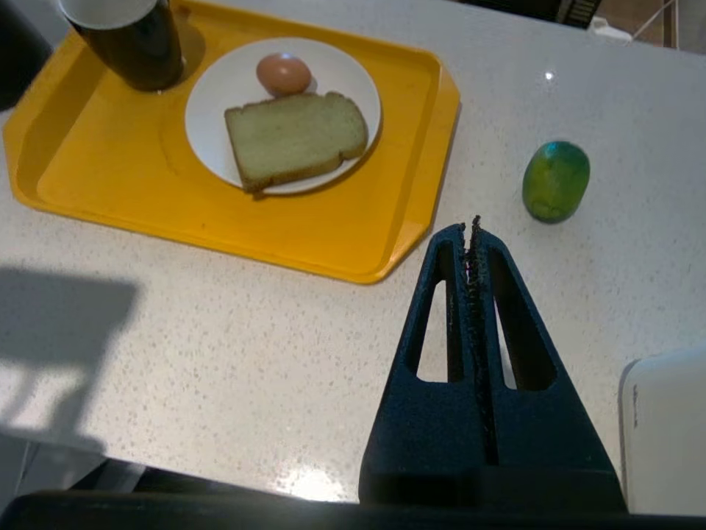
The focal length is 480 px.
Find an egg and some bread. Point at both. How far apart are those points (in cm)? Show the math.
Egg: pixel (285, 78), depth ≈ 49.6 cm
Bread: pixel (298, 133), depth ≈ 48.4 cm
Gap across the image ≈ 6.4 cm
Depth gap = 49.6 - 48.4 = 1.2 cm
Distance = √(gap across the image² + depth gap²) = √(6.4² + 1.2²) = 6.5 cm
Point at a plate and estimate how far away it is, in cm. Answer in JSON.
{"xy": [226, 89], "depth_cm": 50.7}
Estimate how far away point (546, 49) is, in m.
0.573
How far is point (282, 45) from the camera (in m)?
0.529
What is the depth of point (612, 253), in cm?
48.6
